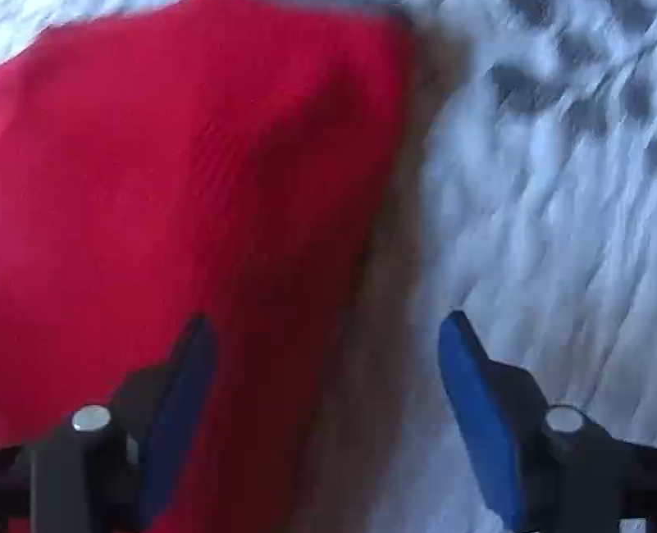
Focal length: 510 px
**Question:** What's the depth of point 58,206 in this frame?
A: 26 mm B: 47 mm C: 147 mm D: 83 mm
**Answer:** C

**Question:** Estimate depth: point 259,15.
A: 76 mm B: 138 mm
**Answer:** B

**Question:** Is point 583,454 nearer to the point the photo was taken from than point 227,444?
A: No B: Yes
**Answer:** B

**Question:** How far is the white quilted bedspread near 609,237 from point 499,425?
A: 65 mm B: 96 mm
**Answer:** A

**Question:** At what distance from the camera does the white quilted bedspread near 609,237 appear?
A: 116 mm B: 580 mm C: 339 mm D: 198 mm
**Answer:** A

